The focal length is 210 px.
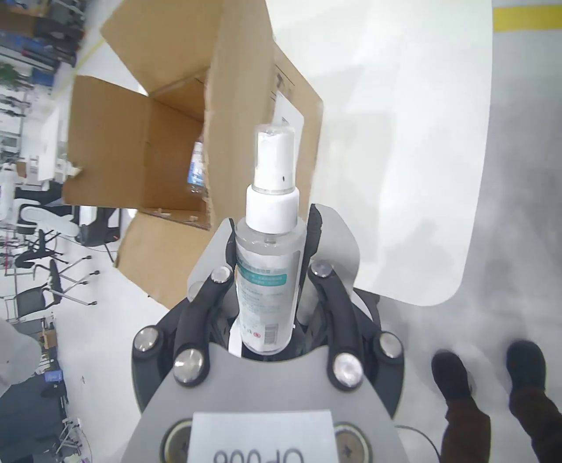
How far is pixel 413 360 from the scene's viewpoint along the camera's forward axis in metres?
0.77

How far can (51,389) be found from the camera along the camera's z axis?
3565 millimetres

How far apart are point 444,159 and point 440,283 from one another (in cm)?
16.5

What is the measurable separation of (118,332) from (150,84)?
2776 mm

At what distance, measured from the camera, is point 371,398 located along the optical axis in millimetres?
53

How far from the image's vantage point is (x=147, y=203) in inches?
17.16

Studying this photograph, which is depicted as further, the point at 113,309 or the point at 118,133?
the point at 113,309

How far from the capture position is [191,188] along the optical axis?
1.596 feet

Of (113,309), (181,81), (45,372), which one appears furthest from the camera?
(45,372)

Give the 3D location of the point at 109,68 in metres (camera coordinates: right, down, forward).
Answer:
(-1.961, -1.909, 2.414)

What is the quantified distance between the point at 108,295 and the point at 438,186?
10.113 ft

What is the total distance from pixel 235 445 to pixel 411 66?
1.386 feet

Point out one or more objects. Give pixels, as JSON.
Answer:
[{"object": "clear spray bottle", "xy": [268, 262]}]

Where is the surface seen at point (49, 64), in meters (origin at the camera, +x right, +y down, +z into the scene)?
(-4.144, -3.027, 3.510)

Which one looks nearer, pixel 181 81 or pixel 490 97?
pixel 490 97

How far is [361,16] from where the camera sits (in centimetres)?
31.8

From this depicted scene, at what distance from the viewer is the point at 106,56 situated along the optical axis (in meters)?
2.50

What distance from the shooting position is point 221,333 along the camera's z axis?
7.7 centimetres
